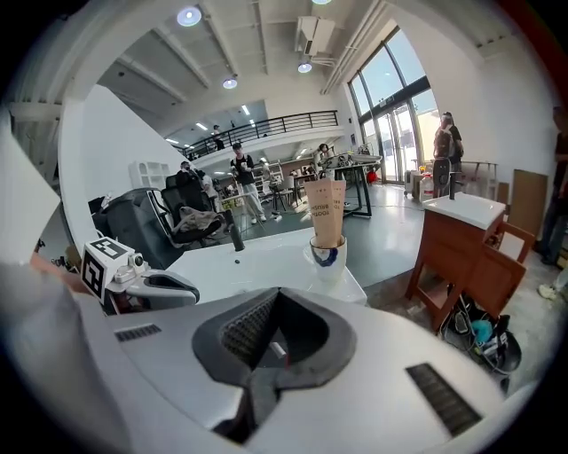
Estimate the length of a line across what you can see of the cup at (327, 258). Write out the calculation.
True size: about 6.3 cm
Edge pixels: (314, 259), (345, 257)
Size in pixels = sqrt((345 - 314)^2 + (259 - 257)^2) = 31 px
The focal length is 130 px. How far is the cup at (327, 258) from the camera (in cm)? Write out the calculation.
Distance = focal length * true size / size in pixels = 130 * 6.3 / 31 = 26.4 cm
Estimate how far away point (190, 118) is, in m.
4.690
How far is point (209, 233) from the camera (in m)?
1.263
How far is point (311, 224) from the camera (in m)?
1.949
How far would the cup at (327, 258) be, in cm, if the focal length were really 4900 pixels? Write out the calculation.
Distance = focal length * true size / size in pixels = 4900 * 6.3 / 31 = 995.8 cm
